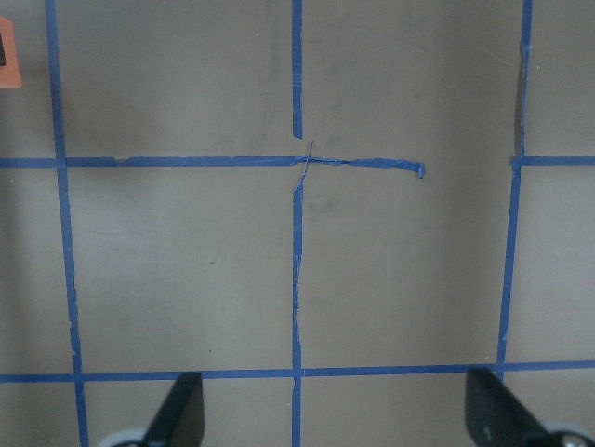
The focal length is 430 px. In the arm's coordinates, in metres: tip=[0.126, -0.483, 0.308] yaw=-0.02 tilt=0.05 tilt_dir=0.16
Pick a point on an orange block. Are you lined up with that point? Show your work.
Orange block: at (9, 72)
Spot straight below the gripper: (298, 252)
Error right in the picture ≈ -0.249 m
Error up in the picture ≈ 0.175 m
Picture right, in the arm's axes = (cos(yaw), sin(yaw)) = (cos(-0.02), sin(-0.02)) = (1.000, -0.020)
Picture up, in the arm's axes = (-sin(yaw), cos(yaw)) = (0.020, 1.000)
Move = error right × picture right + error up × picture up = -0.249 × (1.000, -0.020) + 0.175 × (0.020, 1.000) = (-0.245, 0.180) m
Goal = tip + move = (0.126, -0.483) + (-0.245, 0.180) = (-0.119, -0.303) m
Length of the move = √((-0.245)² + 0.180²) = 0.304 m
Lined up (within 0.02 m)? 0.304 ≥ 0.02, so no
